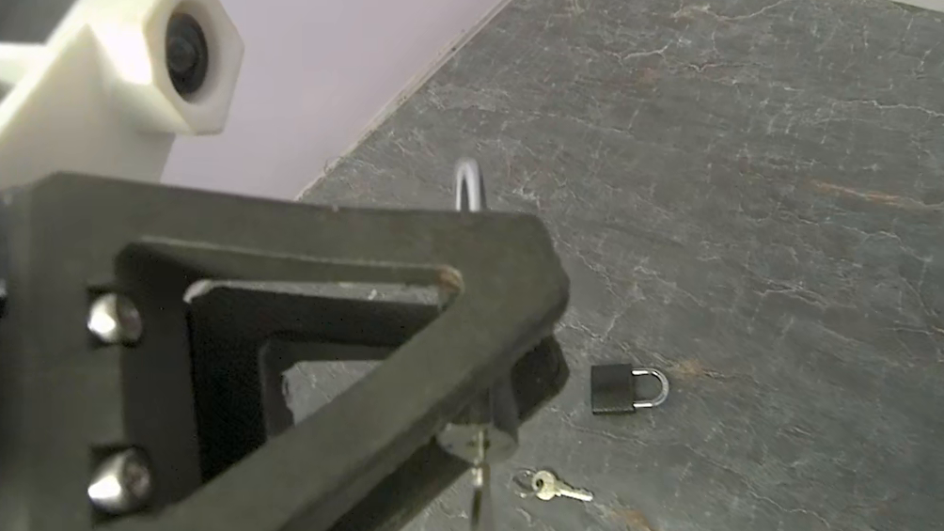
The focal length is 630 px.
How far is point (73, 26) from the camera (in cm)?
13.2
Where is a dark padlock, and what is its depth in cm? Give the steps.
Position in the image: (613, 377)
Opposite edges: (590, 389), (669, 389)
Apparent size = 669 - 590 = 79 px
Actual size ≈ 5.2 cm
Distance = focal length · actual size / apparent size = 630 · 5.2 / 79 = 41.5 cm
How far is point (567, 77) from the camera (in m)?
0.632
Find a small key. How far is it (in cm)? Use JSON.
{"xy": [550, 487], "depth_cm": 41.5}
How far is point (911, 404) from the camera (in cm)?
36.9
